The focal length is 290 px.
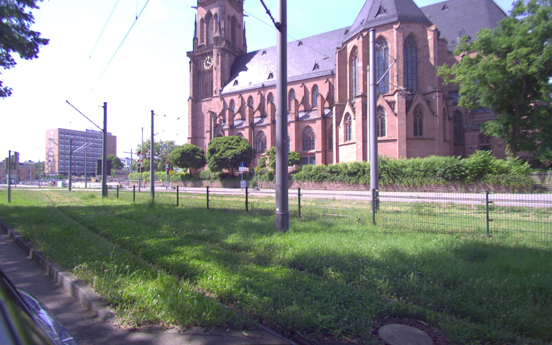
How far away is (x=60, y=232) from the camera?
7949mm

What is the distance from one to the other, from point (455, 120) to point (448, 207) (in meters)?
33.9

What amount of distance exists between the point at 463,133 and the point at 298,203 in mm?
34621

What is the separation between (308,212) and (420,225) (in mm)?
4278

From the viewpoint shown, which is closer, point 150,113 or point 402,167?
point 150,113

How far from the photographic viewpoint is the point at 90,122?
855 inches

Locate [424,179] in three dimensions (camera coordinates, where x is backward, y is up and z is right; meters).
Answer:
(-26.78, -0.70, 14.26)

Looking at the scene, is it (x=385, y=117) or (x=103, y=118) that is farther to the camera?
(x=385, y=117)

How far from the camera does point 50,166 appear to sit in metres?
60.0

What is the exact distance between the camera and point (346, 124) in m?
39.6

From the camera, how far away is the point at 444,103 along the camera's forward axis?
36.9m

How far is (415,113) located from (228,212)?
102 feet

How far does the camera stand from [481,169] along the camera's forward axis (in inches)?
954

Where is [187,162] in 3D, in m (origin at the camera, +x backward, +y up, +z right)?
(-50.09, 1.47, -14.79)

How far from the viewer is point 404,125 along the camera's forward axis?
1341 inches

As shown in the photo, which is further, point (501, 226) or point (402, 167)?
point (402, 167)

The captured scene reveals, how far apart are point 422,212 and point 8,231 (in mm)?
13646

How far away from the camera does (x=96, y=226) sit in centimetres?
876

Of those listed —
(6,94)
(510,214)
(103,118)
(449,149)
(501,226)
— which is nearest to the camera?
(501,226)

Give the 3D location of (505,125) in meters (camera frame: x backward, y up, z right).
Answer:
(-26.59, 4.13, 21.69)

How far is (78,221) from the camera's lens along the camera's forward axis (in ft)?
33.7

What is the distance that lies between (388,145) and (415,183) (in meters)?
8.94

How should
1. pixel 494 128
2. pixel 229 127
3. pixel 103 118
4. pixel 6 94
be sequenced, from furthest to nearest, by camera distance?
1. pixel 229 127
2. pixel 494 128
3. pixel 103 118
4. pixel 6 94
